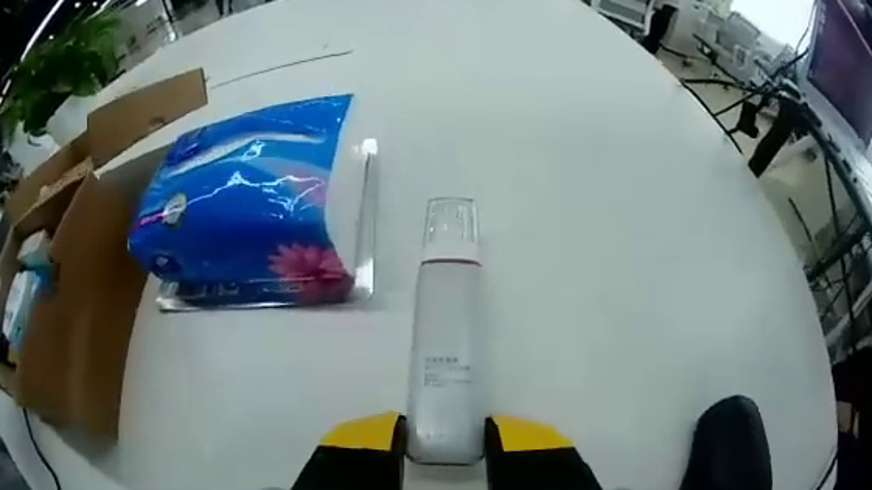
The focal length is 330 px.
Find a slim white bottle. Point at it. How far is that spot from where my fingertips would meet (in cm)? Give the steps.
Where the fingertips would meet: pixel (462, 404), depth ~ 12.8 cm
Slim white bottle: pixel (446, 402), depth ~ 11.0 cm
Forward = object depth - fingertip depth = 11.0 - 12.8 = -1.8 cm
Right of the fingertips ~ -0.7 cm
Down from the fingertips ~ -0.9 cm
Straight-line distance = sqrt(forward**2 + right**2 + down**2) = sqrt((-1.8)**2 + (-0.7)**2 + (-0.9)**2) = 2.1 cm
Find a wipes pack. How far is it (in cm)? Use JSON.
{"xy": [232, 204], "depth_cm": 12.2}
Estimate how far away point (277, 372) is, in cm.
14.5
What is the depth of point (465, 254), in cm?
14.8
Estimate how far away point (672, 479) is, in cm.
10.9
